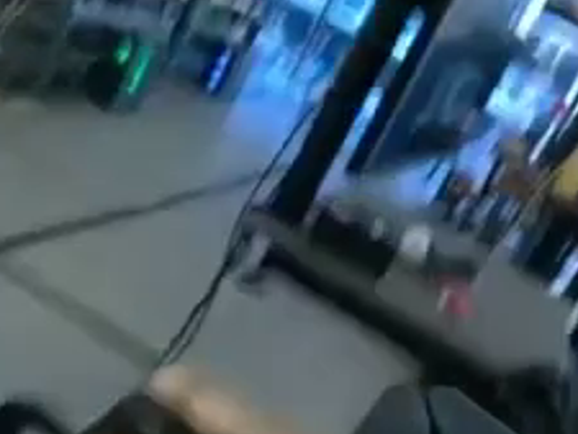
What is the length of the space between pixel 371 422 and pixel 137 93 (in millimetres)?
5081

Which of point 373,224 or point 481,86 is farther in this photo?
point 481,86

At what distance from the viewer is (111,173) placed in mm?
4183

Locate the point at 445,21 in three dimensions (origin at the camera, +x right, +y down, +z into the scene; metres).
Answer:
(0.180, -0.221, 0.954)

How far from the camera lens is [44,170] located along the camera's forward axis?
149.41 inches

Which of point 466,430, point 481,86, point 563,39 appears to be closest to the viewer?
point 466,430

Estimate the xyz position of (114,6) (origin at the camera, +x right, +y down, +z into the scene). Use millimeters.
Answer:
(-976, -1179, 4840)

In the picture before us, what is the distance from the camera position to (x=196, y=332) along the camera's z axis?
296.7 cm

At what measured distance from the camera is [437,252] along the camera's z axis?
1.331m

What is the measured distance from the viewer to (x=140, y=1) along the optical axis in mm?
4905

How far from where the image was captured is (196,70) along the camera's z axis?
5.215 meters

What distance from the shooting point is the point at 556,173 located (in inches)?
144.42

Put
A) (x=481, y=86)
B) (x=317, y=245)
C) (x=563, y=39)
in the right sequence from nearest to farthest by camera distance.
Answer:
(x=317, y=245) → (x=481, y=86) → (x=563, y=39)

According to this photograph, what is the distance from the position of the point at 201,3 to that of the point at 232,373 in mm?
2898

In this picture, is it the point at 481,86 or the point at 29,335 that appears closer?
the point at 481,86

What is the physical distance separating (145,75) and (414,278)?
4.102 m

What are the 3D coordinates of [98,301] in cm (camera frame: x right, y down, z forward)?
(-65.7, 29.9, 292.8)

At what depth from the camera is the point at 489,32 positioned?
44.48 inches

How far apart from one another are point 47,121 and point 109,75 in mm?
635

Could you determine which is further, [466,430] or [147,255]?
[147,255]

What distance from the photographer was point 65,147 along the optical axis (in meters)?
4.202

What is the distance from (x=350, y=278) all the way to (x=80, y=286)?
206.7 centimetres

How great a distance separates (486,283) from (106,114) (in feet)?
13.384
